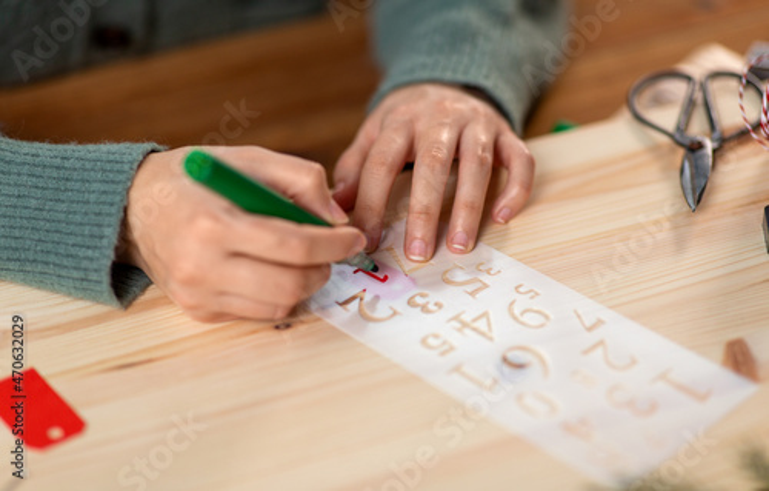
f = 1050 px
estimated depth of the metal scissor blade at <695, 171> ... 72.3 cm
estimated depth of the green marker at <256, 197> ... 59.0 cm
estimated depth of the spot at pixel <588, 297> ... 63.9 cm
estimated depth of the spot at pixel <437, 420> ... 57.6 cm
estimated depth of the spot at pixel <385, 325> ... 63.4 cm
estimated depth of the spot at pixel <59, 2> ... 102.4 cm
